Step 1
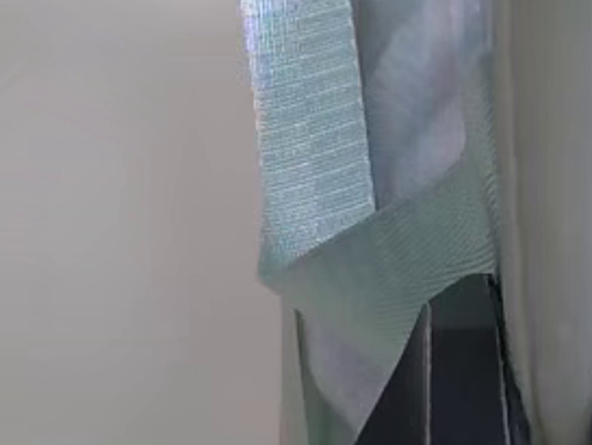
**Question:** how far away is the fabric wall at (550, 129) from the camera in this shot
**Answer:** 6.4 centimetres

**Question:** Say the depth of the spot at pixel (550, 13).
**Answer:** 6.3 centimetres

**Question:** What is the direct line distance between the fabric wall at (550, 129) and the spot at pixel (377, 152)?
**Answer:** 7.6 centimetres

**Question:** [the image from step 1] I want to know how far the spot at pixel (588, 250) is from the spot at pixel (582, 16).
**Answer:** 1.8 centimetres

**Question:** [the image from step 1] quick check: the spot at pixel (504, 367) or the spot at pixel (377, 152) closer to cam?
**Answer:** the spot at pixel (504, 367)

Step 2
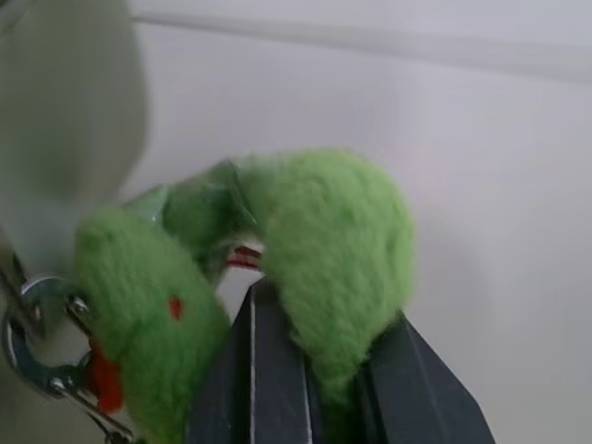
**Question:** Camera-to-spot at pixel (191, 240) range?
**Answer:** 9.8 centimetres

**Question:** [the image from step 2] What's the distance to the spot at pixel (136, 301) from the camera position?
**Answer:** 8.0 centimetres

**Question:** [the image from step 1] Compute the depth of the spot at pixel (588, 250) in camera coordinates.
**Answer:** 6.5 centimetres

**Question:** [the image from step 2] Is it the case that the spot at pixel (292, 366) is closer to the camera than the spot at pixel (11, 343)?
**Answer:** yes

